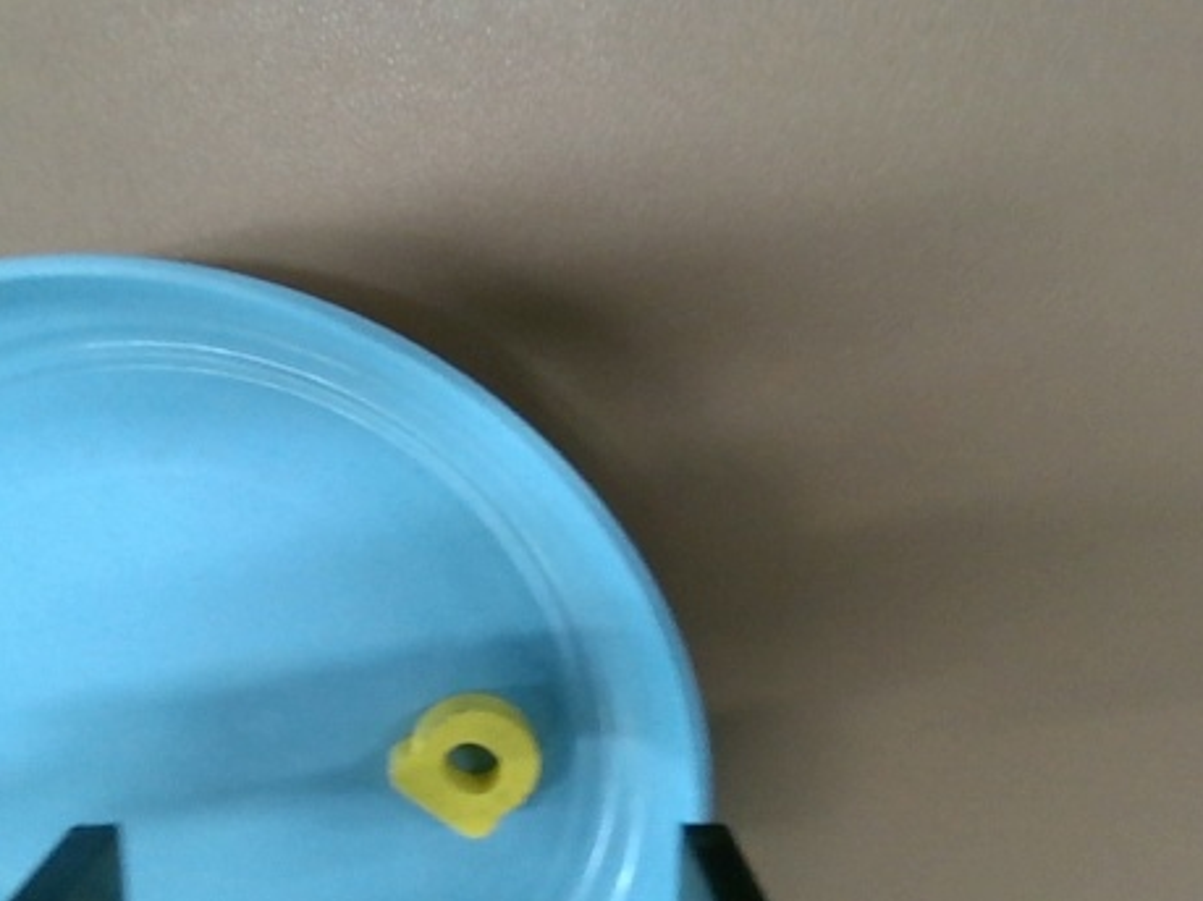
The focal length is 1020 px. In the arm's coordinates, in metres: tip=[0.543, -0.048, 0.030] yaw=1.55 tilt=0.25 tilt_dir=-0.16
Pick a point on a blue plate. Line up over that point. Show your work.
Blue plate: pixel (35, 548)
Going straight down, the gripper lands at: (414, 767)
Gap right in the image ≈ -0.068 m
Gap up in the image ≈ 0.041 m
Image right, in the arm's axes = (cos(yaw), sin(yaw)) = (cos(1.55), sin(1.55)) = (0.021, 1.000)
Image up, in the arm's axes = (-sin(yaw), cos(yaw)) = (-1.000, 0.021)
Move = gap right * image right + gap up * image up = -0.068 * (0.021, 1.000) + 0.041 * (-1.000, 0.021) = (-0.042, -0.067) m
Goal = tip + move = (0.543, -0.048) + (-0.042, -0.067) = (0.501, -0.115) m
Length of the move = sqrt((-0.042)^2 + (-0.067)^2) = 0.079 m
Already lined up (within 0.02 m)? 0.079 >= 0.02, so no
